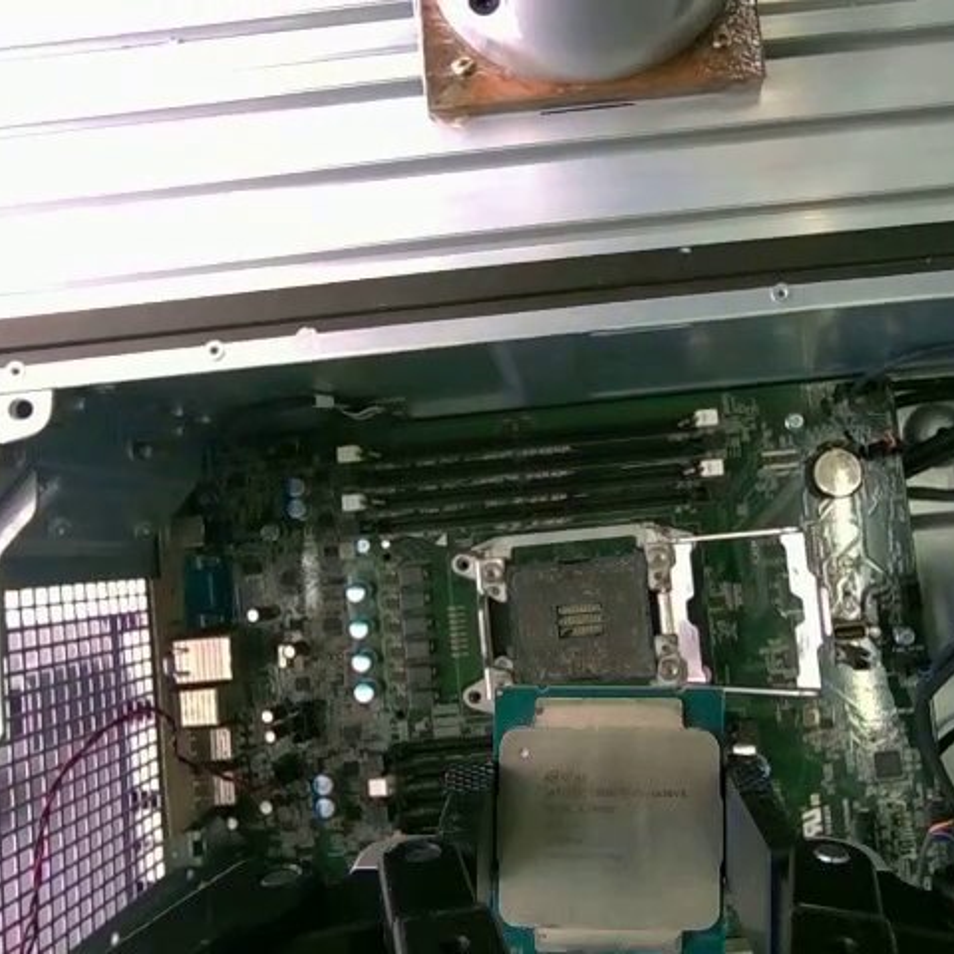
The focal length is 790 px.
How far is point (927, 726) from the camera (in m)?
0.316
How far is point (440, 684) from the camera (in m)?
0.330
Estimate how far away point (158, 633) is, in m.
0.301
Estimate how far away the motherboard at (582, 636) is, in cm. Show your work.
Real size ≈ 30.3 cm
Opposite edges: (167, 650), (916, 626)
Apparent size = √((916 − 167)² + (650 − 626)²) = 749 px
Distance = focal length × real size / apparent size = 790 × 30.3 / 749 = 32.0 cm
